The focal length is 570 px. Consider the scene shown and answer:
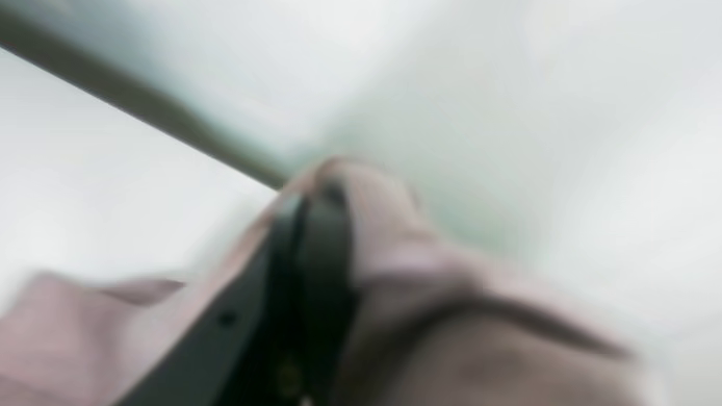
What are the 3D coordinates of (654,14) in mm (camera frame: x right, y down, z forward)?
(196, -124, 398)

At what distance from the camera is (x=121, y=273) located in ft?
1.74

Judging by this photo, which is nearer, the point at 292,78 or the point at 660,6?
the point at 660,6

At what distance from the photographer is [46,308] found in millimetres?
497

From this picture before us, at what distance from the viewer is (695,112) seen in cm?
43.4

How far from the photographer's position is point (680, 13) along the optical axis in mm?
392

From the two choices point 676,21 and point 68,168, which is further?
point 68,168

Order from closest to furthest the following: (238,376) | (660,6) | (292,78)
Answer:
1. (238,376)
2. (660,6)
3. (292,78)

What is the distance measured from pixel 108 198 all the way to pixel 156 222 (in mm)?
52

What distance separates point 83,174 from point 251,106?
181mm

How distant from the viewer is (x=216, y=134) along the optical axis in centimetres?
64.9

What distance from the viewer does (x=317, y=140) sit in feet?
1.99

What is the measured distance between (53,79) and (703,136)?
2.008ft

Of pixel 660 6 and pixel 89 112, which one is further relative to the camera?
pixel 89 112

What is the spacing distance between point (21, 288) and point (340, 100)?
1.112 ft

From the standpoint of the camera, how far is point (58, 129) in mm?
584

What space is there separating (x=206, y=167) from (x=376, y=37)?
23.1cm

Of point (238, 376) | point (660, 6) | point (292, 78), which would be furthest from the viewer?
point (292, 78)

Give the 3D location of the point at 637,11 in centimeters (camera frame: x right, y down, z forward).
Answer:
(18.6, -12.7, 40.3)

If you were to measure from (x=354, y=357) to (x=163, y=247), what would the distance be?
49.8 centimetres

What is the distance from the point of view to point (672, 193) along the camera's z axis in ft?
1.60

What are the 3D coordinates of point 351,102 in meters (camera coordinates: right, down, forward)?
(-0.010, -0.093, 0.555)

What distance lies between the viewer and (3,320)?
0.48m
